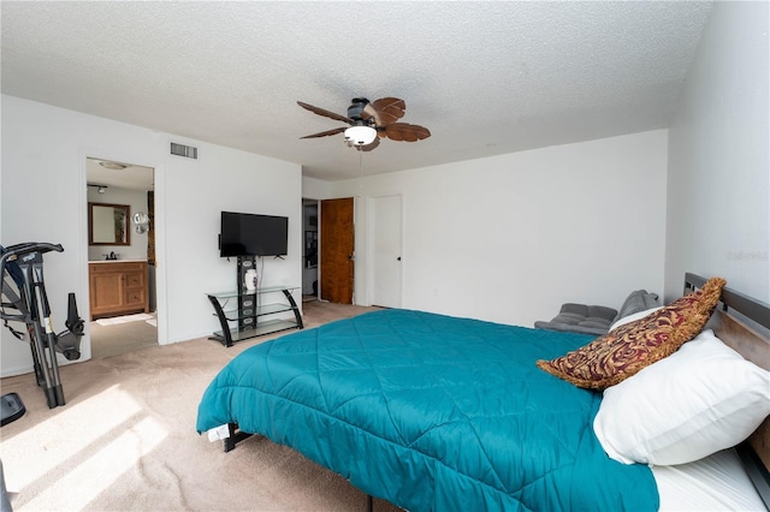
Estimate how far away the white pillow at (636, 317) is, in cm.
182.0
